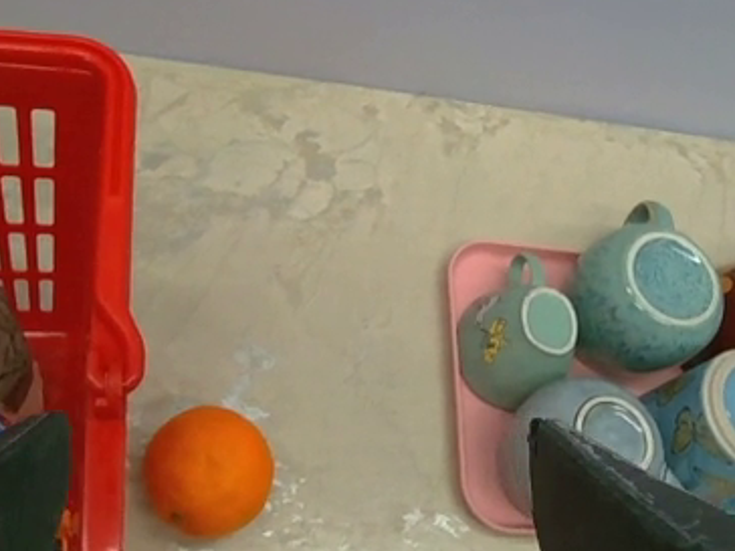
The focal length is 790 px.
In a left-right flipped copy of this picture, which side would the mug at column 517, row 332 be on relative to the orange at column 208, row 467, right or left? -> left
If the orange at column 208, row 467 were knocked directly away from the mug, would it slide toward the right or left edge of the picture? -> left
